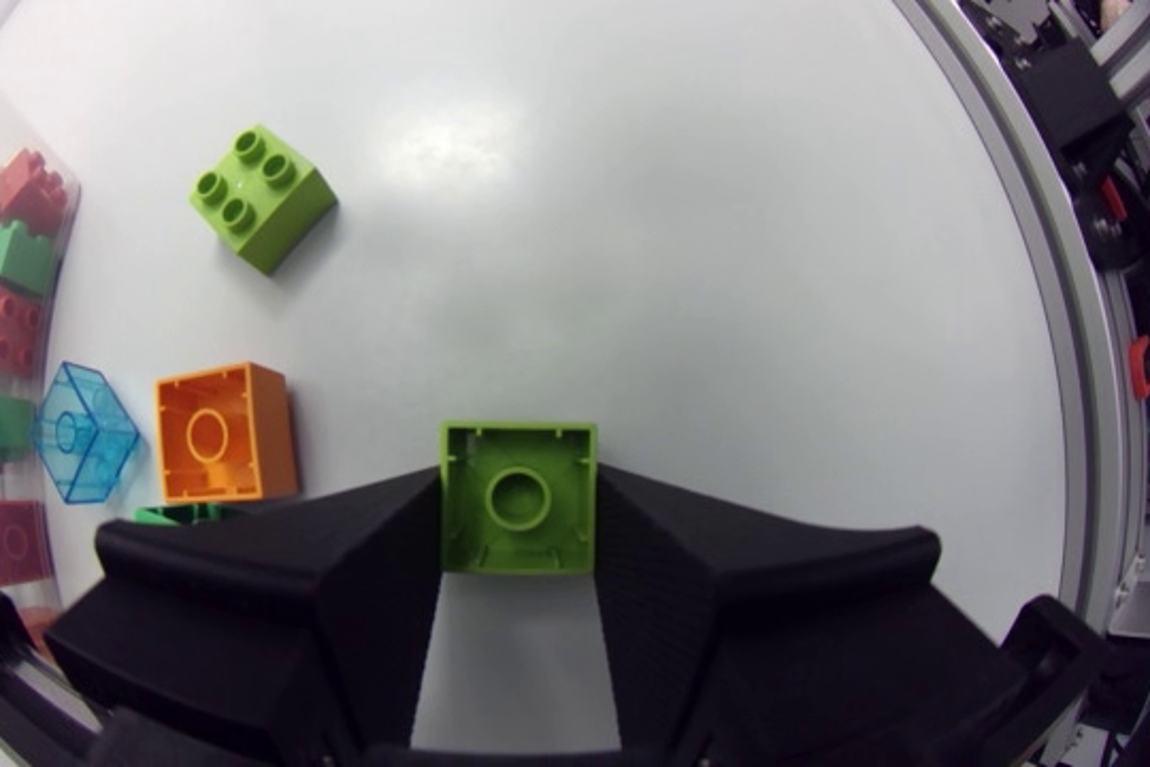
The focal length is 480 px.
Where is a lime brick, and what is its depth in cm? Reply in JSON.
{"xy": [520, 495], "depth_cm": 10.0}
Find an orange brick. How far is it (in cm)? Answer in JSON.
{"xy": [222, 433], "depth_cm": 10.4}
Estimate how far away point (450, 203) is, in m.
0.13
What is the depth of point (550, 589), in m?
0.11
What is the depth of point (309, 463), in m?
0.12
